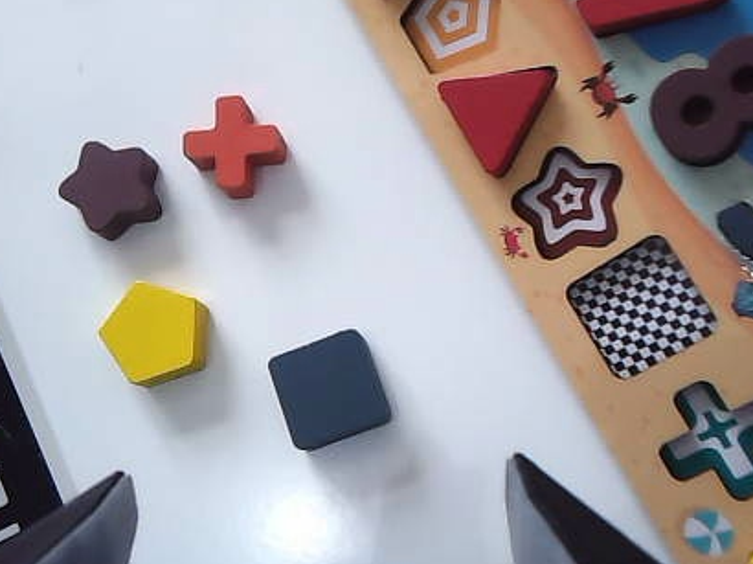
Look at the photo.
Is a right pan the correct fix for the puzzle board at (750,441) being off-centre? Return JSON.
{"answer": "yes"}
To bring the yellow pentagon to the middle of the view, should the viewport pan left or right? Return JSON.
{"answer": "left"}
Compared with the left side of the image, does the right side show more or less of the yellow pentagon? Return JSON.
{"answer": "less"}
After a left-right mirror of this image, would the part of the puzzle board at (750,441) sit in the left or right half? Return JSON.
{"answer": "left"}
